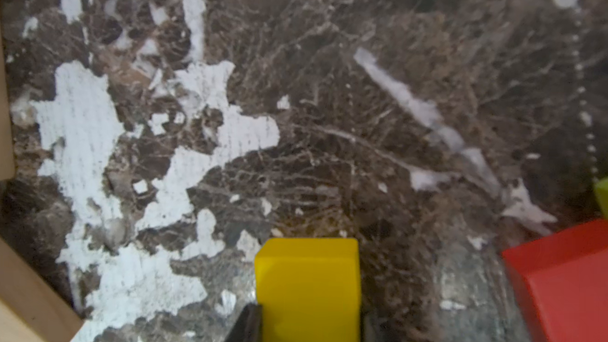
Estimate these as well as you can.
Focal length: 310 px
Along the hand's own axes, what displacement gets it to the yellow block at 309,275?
0.1 cm left / 2.2 cm up / 0.3 cm back

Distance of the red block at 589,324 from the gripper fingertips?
7.3 cm

